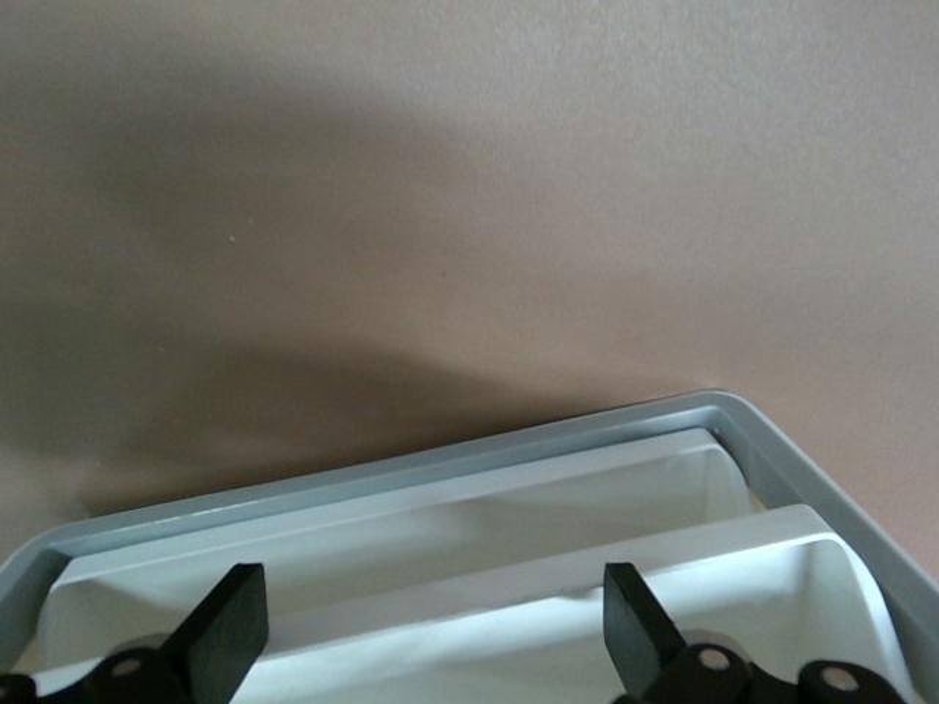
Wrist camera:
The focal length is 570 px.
Input: What is the projected distance from the fingertips to the white drawer fronts at pixel (440,515) along the approach direction?
Output: About 1.5 inches.
